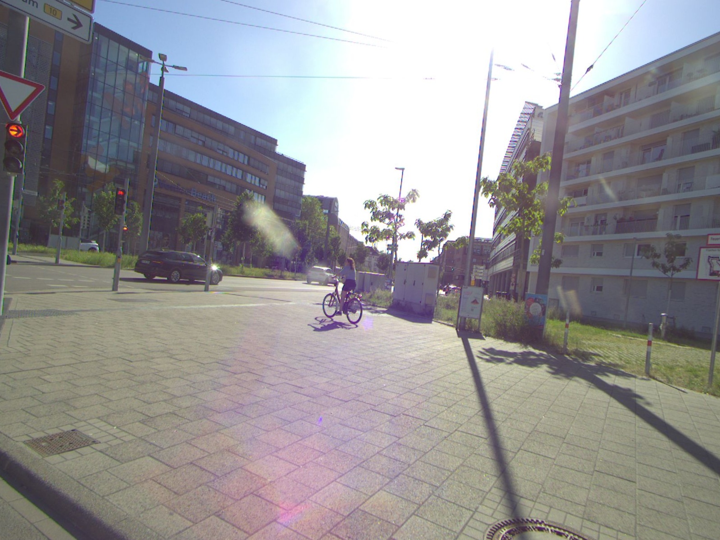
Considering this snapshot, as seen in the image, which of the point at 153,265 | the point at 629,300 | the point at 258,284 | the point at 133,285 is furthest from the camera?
the point at 629,300

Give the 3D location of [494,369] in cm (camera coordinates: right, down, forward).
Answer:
(224, 159, 728)

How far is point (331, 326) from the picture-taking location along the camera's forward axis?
422 inches

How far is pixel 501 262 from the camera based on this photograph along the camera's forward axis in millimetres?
68075

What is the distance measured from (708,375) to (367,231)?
17.3 metres

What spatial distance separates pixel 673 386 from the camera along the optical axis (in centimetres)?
752

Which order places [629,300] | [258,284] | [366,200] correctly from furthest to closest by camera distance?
[629,300]
[258,284]
[366,200]

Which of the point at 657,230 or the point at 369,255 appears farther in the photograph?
the point at 369,255

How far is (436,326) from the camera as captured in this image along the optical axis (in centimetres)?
1317

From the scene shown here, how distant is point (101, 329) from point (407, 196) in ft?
60.7

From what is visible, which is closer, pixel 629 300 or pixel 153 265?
pixel 153 265

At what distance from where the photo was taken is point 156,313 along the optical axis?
9.98 m

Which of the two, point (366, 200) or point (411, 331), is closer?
point (411, 331)

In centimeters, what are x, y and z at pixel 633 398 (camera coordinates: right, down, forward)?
(390, 176, 619)

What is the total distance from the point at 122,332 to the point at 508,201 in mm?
11875

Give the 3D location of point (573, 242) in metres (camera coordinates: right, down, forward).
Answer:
(21.14, -2.57, 43.40)

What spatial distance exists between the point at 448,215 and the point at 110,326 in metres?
26.0

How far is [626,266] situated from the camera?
37580 millimetres

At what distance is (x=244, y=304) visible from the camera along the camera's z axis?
14.0m

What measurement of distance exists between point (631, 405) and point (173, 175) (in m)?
79.8

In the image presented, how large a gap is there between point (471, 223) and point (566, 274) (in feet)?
119

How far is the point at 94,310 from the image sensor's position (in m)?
9.48

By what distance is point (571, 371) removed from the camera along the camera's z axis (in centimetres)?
788
